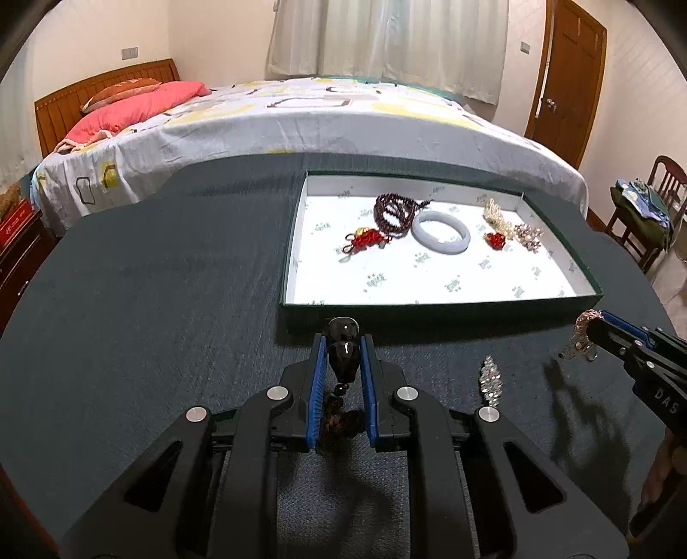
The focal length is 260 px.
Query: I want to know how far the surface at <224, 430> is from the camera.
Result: ~62 mm
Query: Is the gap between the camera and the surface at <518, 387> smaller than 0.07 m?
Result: Nope
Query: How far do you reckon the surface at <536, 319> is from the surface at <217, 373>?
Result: ~270 mm
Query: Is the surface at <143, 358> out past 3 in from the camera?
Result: Yep
